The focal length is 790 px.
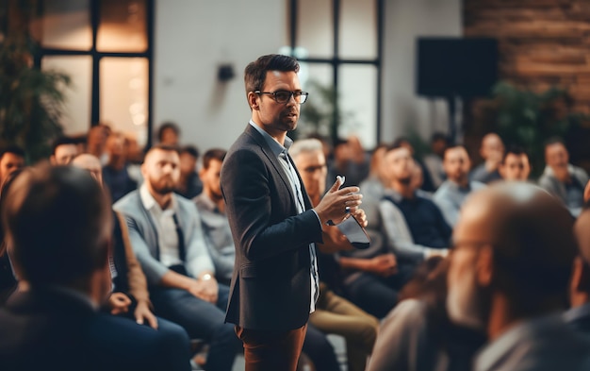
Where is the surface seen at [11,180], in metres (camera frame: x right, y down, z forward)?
(-1.06, -0.02, 2.96)

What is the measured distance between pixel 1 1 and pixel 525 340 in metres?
7.54

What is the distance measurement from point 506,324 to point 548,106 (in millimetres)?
9406

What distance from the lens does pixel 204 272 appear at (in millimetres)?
4160

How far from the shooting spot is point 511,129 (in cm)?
983

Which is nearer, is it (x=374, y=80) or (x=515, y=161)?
(x=515, y=161)

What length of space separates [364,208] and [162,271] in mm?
1521

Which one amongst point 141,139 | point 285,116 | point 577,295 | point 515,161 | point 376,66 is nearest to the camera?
point 577,295

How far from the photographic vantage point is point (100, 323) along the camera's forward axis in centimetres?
128

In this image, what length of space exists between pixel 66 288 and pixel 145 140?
7.82 metres

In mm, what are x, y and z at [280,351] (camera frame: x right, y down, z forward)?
(-44, 500, 2395)

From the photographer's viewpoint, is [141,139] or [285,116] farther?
[141,139]

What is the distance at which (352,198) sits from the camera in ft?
7.71

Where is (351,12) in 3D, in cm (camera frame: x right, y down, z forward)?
(74, -229, 1053)

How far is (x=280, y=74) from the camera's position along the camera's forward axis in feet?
7.98

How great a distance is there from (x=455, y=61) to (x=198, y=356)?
628cm

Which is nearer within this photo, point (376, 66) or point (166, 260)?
point (166, 260)

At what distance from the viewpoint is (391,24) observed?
34.8 feet

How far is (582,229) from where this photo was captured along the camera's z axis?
1.55 metres

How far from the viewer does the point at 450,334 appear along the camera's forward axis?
120cm

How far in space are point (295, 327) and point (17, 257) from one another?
1247mm

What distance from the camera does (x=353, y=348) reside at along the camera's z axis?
403cm

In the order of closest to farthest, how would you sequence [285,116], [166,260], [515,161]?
[285,116] → [166,260] → [515,161]
